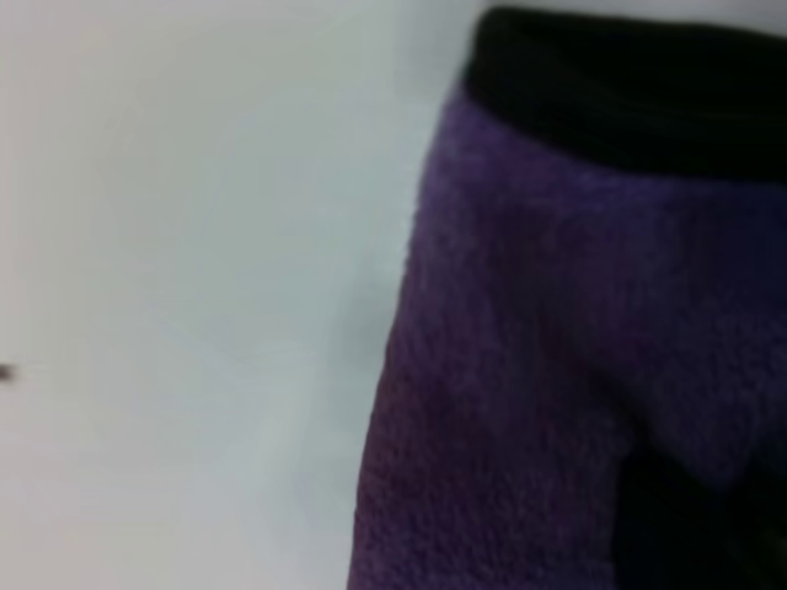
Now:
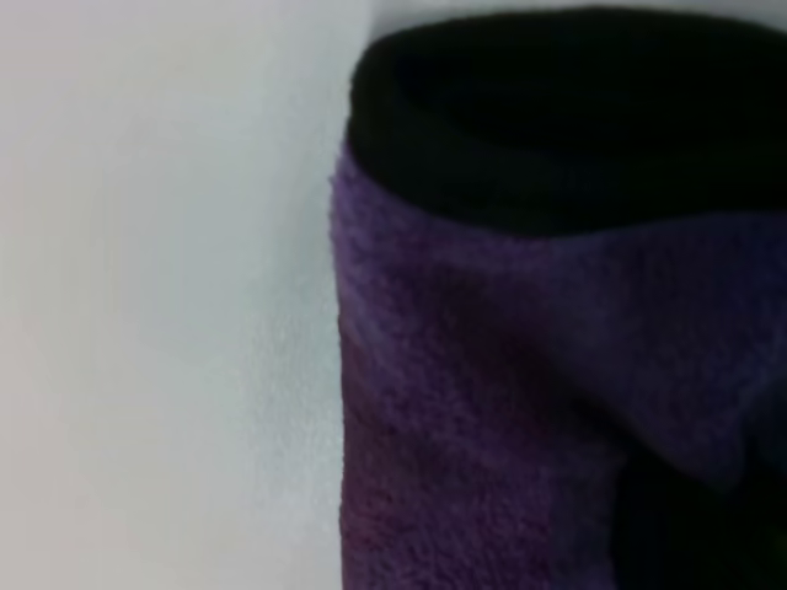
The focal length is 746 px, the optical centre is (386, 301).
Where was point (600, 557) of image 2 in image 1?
on the gripper
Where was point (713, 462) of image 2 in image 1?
moved
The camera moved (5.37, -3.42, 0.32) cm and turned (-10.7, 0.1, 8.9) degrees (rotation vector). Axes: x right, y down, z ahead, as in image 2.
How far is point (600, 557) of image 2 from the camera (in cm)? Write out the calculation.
In image 1: it moves with the camera, so can't triangulate
Depth ≈ 11.8 cm
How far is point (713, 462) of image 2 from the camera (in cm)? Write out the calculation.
In image 1: it moved, so can't triangulate
Depth ≈ 11.2 cm
